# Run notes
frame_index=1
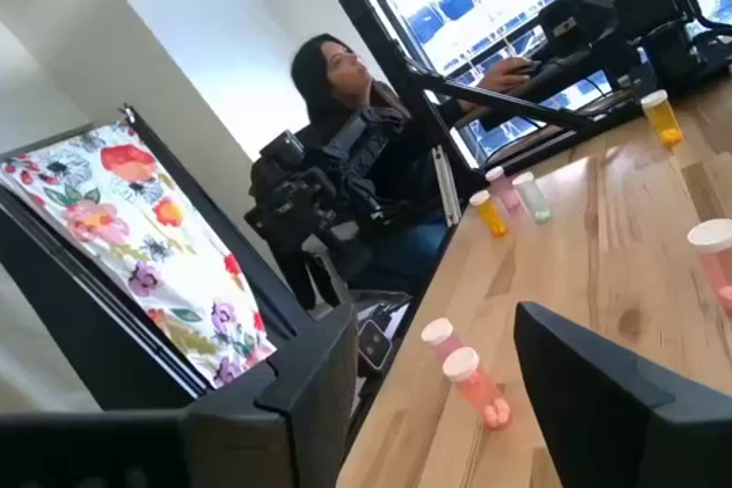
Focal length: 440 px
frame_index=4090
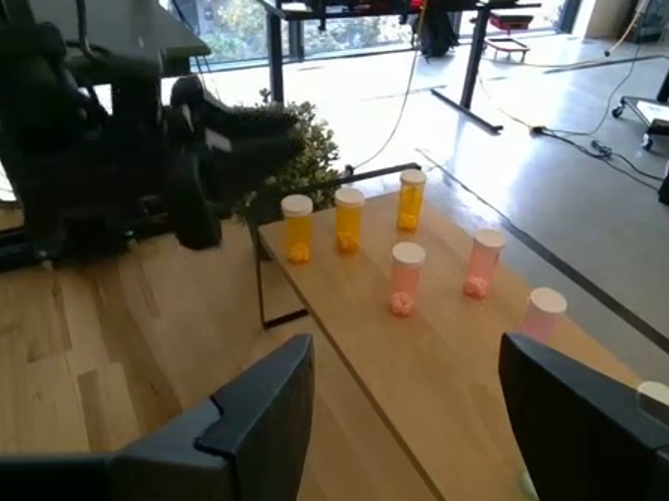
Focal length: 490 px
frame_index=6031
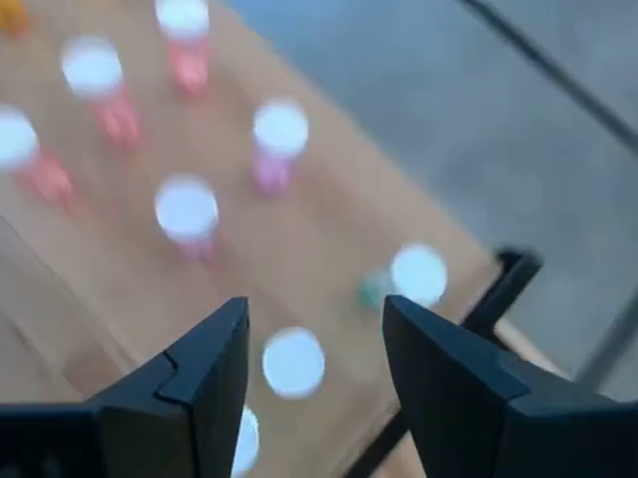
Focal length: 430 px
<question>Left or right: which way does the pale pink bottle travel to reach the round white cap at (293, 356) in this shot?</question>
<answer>right</answer>
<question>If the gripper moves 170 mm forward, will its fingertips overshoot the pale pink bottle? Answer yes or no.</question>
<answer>yes</answer>
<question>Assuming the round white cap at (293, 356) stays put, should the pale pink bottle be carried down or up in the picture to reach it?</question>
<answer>down</answer>
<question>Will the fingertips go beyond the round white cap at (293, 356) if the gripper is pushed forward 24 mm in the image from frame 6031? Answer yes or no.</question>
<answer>no</answer>
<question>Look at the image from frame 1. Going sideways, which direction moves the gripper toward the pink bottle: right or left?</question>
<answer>right</answer>
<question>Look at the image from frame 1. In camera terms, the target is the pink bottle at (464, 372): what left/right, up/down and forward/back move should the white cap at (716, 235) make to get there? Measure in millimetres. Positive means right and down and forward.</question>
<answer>(-147, 95, 43)</answer>
